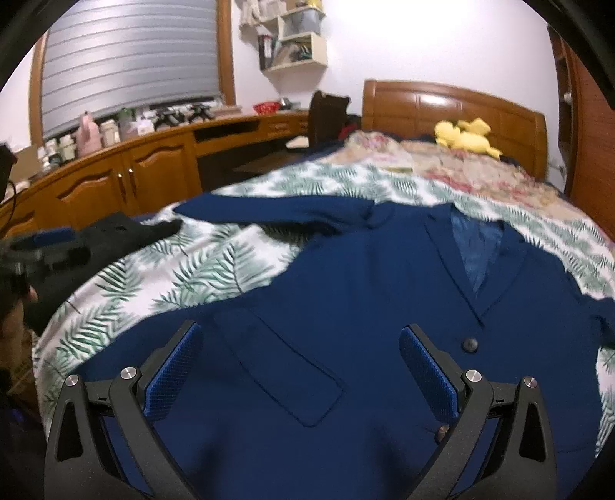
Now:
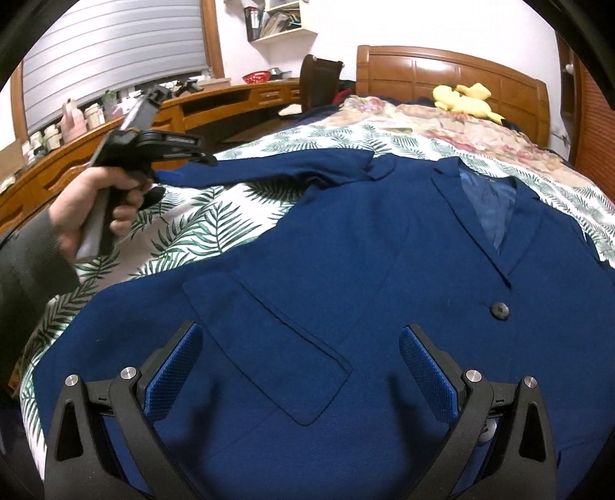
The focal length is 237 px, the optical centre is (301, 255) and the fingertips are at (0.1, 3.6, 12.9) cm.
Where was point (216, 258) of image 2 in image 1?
[239, 297]
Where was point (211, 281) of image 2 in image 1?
[236, 316]
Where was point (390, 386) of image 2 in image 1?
[379, 404]
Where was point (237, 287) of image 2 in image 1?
[258, 321]
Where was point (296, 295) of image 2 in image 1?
[304, 329]
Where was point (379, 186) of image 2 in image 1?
[377, 234]
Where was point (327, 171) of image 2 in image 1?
[332, 220]
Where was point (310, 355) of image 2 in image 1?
[314, 375]
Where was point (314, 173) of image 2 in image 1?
[320, 222]
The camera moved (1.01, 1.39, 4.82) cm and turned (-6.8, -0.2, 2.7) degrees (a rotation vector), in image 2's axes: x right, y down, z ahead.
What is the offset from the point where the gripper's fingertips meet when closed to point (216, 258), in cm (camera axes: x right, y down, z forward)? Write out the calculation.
In image 1: (239, 297)
Lens distortion: small
Without the rotation = (239, 297) rotated by (6.8, 0.2, -2.7) degrees = (242, 271)
Shift in x = 242 - 216 = 26 px
Pixels from centre = 242 - 301 = -59 px
Depth = (focal length × move right - pixels from centre × move ahead) / shift = (237 × 1.01 - (-59) × 4.82) / 26 = (239.37 - (-284.38)) / 26 = 523.75 / 26 = 20.1 cm
Right of the camera ≈ -7.5 cm
Down from the camera ≈ 0.3 cm
Offset = (right, down, depth) - fingertips = (-7.5, 0.3, 20.1) - (0.1, 3.6, 12.9) = (-7.6, -3.3, 7.2) cm
Between the fingers? no
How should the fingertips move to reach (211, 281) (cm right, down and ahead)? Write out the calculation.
In image 1: (236, 316)
Lens distortion: small
Without the rotation = (236, 316) rotated by (6.8, 0.2, -2.7) degrees = (241, 290)
Shift in x = 241 - 211 = 30 px
Pixels from centre = 241 - 301 = -60 px
Depth = (focal length × move right - pixels from centre × move ahead) / shift = (237 × 1.01 - (-60) × 4.82) / 30 = (239.37 - (-289.2)) / 30 = 528.57 / 30 = 17.6 cm
Right of the camera ≈ -7.0 cm
Down from the camera ≈ 2.1 cm
Offset = (right, down, depth) - fingertips = (-7.0, 2.1, 17.6) - (0.1, 3.6, 12.9) = (-7.1, -1.5, 4.7) cm
Between the fingers? no
